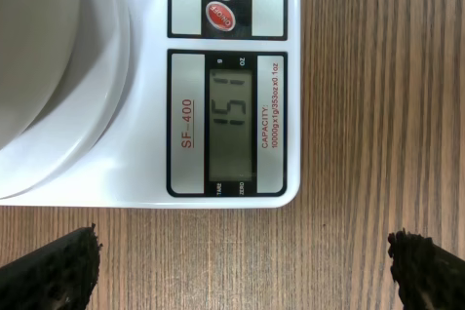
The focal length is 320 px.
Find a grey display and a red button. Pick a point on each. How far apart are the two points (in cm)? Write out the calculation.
Grey display: pixel (231, 109), depth ≈ 14.8 cm
Red button: pixel (220, 17), depth ≈ 14.7 cm
Gap in the image plane ≈ 4.4 cm
Depth gap = 14.8 - 14.7 = 0.1 cm
Total distance = √(gap in the image plane² + depth gap²) = √(4.4² + 0.1²) = 4.4 cm
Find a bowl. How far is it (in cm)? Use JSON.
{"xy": [4, 61], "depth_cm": 7.0}
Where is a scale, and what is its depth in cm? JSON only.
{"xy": [165, 130], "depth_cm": 14.5}
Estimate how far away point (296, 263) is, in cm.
16.6
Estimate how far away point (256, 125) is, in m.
0.149
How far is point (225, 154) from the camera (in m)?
0.147
